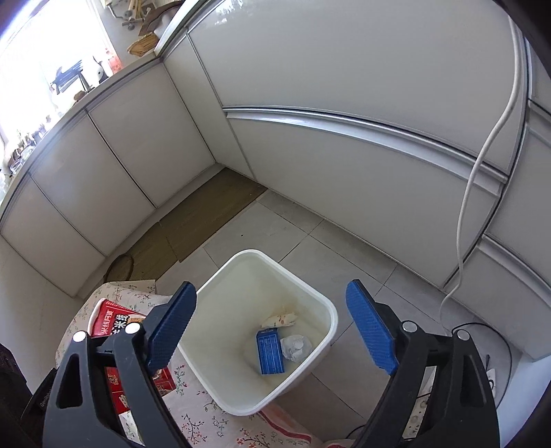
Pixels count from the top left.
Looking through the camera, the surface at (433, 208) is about 26.8 cm away.
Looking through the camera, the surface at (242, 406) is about 23.0 cm away.
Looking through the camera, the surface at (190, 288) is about 9.7 cm away.
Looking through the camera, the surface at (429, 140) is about 20.4 cm away.
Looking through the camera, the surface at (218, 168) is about 111.9 cm away.
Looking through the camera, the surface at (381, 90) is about 21.2 cm away.
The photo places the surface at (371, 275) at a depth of 53.0 cm.
